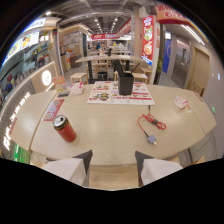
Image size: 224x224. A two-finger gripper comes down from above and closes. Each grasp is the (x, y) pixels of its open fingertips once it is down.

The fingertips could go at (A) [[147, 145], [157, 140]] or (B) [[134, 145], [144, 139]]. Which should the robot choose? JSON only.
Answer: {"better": "A", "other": "misses"}

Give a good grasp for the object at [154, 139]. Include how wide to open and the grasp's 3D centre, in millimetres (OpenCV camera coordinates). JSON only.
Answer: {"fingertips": [[144, 135], [159, 147]], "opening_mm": 84, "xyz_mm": [167, 121, 325]}

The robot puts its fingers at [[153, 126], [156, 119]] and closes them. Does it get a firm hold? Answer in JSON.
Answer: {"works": true}

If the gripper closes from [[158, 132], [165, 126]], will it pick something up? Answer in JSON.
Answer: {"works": false, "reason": "off_balance"}

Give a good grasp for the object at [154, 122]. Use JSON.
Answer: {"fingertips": [[138, 115], [142, 121]]}

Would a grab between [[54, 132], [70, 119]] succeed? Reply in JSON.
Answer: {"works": true}

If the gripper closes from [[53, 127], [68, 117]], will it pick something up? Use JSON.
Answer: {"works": true}

